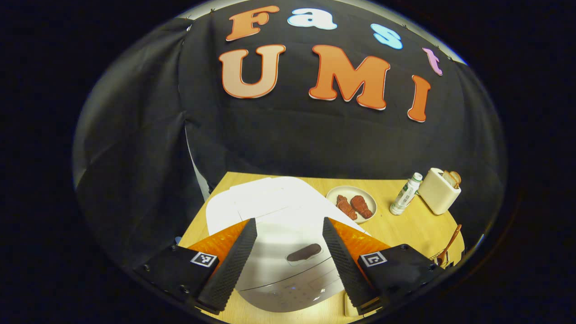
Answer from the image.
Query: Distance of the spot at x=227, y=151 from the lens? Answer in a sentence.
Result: The camera sees the spot at x=227, y=151 at a depth of 30.0 inches.
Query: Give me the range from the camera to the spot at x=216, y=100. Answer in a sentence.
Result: In camera coordinates, the spot at x=216, y=100 has a depth of 24.1 inches.
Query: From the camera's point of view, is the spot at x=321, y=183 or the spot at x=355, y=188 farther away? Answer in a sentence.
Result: In terms of distance to the camera, between the spot at x=355, y=188 and the spot at x=321, y=183 the larger belongs to the spot at x=321, y=183.
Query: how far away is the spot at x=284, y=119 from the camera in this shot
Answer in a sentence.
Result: Looking through the camera, the spot at x=284, y=119 is about 24.1 inches away.
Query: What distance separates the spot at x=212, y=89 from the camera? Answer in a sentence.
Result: Relative to the camera, the spot at x=212, y=89 sits at a depth of 22.8 inches.
